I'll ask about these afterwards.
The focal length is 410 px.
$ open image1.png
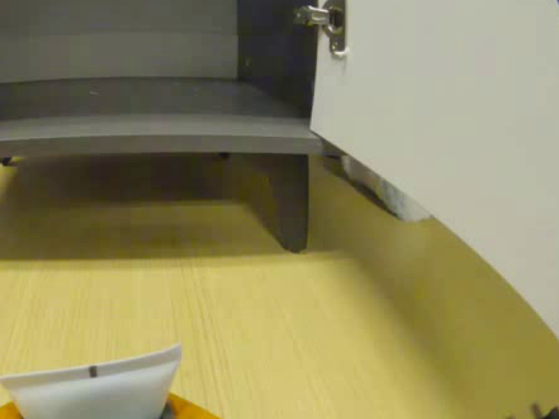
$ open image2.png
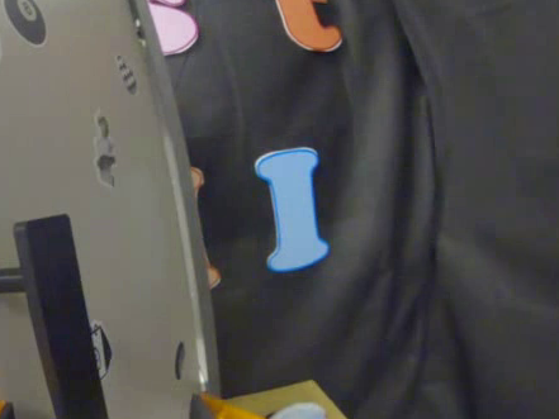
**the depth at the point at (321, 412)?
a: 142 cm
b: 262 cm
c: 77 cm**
c: 77 cm

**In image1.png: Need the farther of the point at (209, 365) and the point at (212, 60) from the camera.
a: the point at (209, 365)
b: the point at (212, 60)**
b: the point at (212, 60)

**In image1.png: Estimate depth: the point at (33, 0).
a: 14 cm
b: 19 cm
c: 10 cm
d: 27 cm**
b: 19 cm

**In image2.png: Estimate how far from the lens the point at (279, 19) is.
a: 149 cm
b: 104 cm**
b: 104 cm

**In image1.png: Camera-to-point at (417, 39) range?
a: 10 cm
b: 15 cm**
a: 10 cm

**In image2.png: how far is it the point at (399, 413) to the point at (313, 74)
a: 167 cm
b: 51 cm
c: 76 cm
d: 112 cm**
d: 112 cm

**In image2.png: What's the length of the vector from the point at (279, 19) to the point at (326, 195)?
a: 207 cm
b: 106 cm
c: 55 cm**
c: 55 cm

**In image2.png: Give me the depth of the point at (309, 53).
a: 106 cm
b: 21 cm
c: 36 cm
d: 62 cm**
a: 106 cm

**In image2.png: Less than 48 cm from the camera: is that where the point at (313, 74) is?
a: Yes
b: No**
b: No

